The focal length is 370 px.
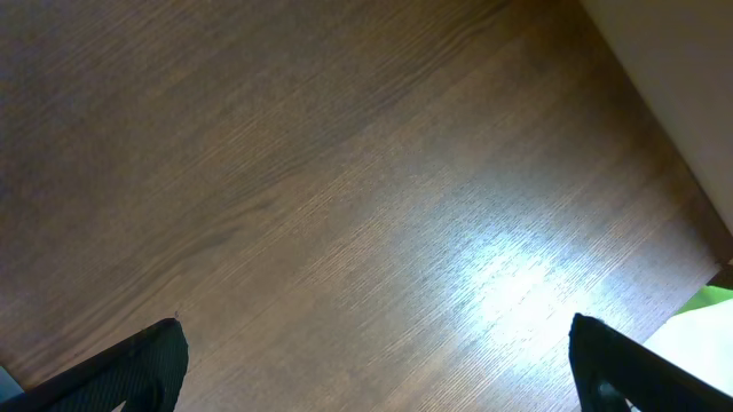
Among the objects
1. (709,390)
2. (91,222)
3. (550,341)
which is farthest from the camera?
(550,341)

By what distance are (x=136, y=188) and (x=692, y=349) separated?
626 millimetres

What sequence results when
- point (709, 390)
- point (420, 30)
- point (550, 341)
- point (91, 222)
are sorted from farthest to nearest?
point (550, 341)
point (420, 30)
point (91, 222)
point (709, 390)

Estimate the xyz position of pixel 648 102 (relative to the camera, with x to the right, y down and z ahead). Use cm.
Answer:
(31.0, -11.1, 39.9)

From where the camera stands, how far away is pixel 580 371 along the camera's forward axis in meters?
0.09

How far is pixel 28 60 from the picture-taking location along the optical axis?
309 mm

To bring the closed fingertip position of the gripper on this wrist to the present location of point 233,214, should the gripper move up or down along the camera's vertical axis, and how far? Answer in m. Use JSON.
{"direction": "up", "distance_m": 0.026}

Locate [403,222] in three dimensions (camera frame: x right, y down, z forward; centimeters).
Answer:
(4.0, 1.8, 36.3)

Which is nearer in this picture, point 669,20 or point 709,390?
point 709,390

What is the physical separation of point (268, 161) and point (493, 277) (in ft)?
0.82

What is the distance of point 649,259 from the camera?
1.338 feet

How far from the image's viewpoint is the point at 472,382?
0.38 meters

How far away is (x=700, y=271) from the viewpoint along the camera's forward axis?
418 mm

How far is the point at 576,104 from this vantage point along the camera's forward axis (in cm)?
38.9

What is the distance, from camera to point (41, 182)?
1.026ft

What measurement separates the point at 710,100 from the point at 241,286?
473 millimetres

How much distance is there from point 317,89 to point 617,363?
0.32 metres

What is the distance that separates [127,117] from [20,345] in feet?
0.70

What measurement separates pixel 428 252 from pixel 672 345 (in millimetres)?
325

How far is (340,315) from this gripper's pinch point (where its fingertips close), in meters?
0.27

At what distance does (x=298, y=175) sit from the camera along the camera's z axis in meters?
0.35

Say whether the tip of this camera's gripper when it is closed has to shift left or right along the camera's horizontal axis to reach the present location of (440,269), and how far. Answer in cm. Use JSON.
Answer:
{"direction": "right", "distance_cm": 7.7}

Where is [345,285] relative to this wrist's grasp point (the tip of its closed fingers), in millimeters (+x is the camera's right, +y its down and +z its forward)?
(-17, 43, 261)

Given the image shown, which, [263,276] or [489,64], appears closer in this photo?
[263,276]

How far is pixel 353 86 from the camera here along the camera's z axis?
0.35 meters

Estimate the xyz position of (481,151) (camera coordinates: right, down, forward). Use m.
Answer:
(0.119, -0.053, 0.374)

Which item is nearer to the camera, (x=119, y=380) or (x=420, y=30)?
(x=119, y=380)
